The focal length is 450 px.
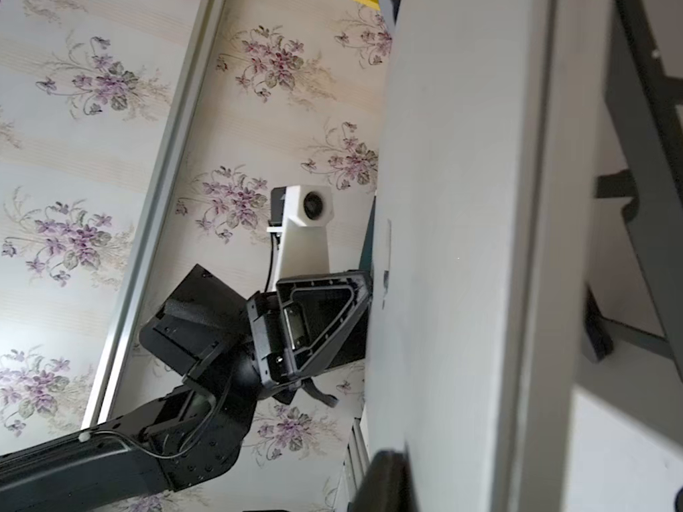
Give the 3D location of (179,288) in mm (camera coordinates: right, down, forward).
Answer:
(-121, 22, 394)

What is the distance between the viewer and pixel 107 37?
2.526ft

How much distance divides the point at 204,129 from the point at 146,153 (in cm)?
9.3

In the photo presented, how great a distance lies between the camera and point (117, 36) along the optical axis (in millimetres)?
770

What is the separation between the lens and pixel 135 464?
414 mm

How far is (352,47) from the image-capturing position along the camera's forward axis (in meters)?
0.791

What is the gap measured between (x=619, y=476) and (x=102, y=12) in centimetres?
87.6

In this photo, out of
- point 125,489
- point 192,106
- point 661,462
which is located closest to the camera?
point 661,462

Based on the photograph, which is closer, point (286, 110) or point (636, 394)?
point (636, 394)

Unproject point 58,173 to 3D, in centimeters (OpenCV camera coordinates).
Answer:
(-41.3, -12.1, 78.1)

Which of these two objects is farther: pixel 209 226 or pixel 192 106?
pixel 209 226

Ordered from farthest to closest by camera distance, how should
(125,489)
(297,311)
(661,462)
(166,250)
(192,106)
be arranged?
(166,250) > (192,106) > (125,489) > (297,311) > (661,462)

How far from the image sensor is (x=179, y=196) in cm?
79.7

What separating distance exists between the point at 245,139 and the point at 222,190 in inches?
3.51

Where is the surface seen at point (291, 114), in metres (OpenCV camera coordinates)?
(-0.078, -0.230, 0.796)

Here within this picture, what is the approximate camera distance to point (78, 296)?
0.798 metres

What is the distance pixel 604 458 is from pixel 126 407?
0.768m

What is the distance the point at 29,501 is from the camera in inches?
16.75

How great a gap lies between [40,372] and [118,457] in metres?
0.473

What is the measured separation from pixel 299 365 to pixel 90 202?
60.5cm

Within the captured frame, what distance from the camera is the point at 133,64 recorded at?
30.53 inches

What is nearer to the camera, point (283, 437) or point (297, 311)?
point (297, 311)

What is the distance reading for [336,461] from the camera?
82.7 centimetres
